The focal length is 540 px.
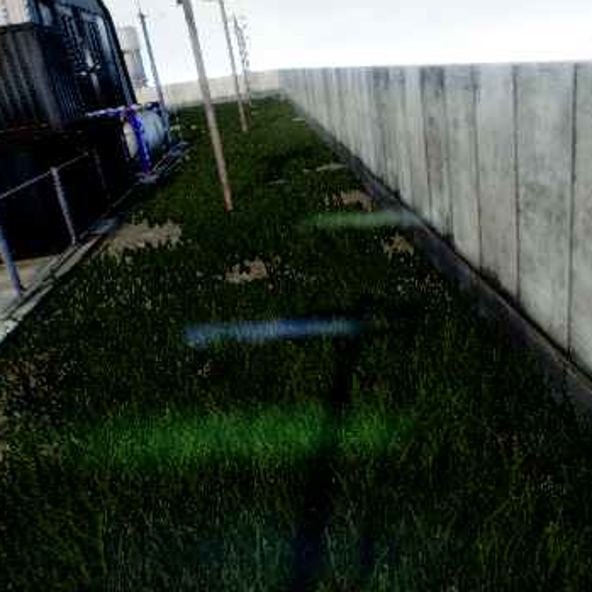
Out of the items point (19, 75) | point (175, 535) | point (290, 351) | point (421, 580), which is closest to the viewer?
point (421, 580)

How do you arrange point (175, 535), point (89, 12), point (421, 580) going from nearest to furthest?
point (421, 580), point (175, 535), point (89, 12)

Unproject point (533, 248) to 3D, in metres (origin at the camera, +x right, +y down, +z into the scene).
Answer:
(2.68, -0.55, 5.92)

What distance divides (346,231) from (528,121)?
6.76 meters

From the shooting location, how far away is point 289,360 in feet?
24.2

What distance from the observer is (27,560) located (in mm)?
5110

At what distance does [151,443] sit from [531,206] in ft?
16.6

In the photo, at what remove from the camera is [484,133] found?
6.69 m

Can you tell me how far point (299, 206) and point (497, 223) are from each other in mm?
8457

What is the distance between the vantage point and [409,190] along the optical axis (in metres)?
11.2

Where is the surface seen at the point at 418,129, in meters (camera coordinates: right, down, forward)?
(2.27, -3.08, 9.70)

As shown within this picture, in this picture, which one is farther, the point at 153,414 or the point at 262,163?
the point at 262,163

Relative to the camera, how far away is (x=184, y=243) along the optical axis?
45.6ft

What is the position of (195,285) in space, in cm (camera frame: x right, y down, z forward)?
(-205, -25, 1149)

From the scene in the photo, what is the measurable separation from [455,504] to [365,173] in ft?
41.2

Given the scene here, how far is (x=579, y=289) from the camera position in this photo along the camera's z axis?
5.10m

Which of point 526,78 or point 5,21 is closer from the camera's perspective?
point 526,78

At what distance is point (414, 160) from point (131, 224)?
10762 mm

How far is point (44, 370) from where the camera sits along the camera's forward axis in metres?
9.34

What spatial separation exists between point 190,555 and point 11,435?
11.3 ft

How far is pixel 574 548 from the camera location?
4.13 meters

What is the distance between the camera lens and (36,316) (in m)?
11.1
